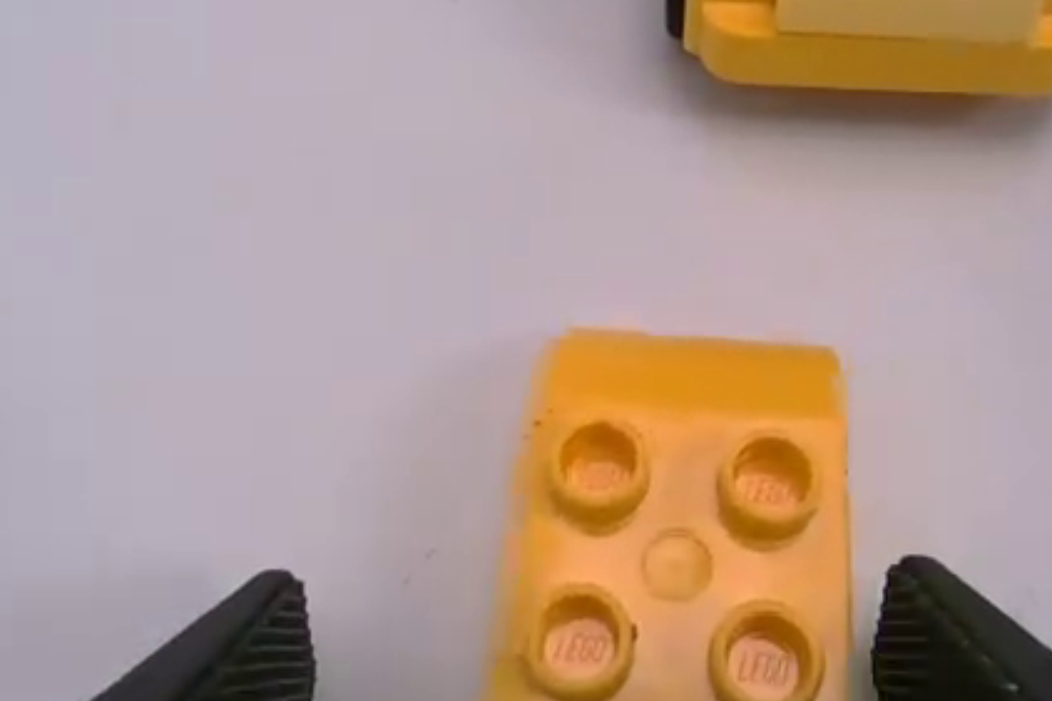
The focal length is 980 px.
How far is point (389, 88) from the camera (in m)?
0.152
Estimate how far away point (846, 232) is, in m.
0.133
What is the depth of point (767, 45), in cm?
12.8
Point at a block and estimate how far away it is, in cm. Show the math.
Location: (677, 590)
Edge pixels: (501, 591), (849, 591)
Size in the image = 849 − 501 = 348 px
Physical size ≈ 3.1 cm
Distance = focal length × physical size / size in the image = 980 × 3.1 / 348 = 8.7 cm
